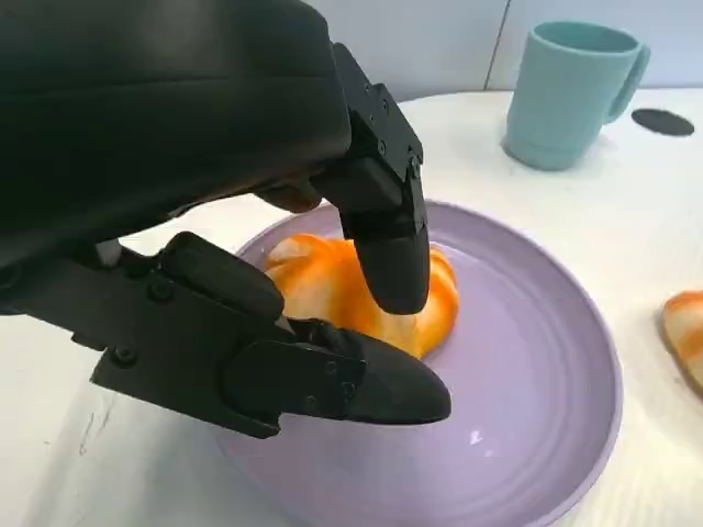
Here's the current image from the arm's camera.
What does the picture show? A black gripper is above a bread-like item on a lavender plate, with a teal mug on the white table behind.
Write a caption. A black robot gripper reaches over an orange-and-white bread on a purple plate.
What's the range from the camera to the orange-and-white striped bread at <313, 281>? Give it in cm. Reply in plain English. 19.9 centimetres, roughly.
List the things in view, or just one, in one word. Mug
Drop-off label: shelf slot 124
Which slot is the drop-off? The drop-off is shelf slot 124.
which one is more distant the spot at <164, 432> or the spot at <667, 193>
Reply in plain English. The spot at <667, 193>, it's more distant.
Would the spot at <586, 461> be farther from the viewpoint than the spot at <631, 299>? No
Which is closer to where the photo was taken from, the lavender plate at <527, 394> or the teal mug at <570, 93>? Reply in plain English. The lavender plate is closer.
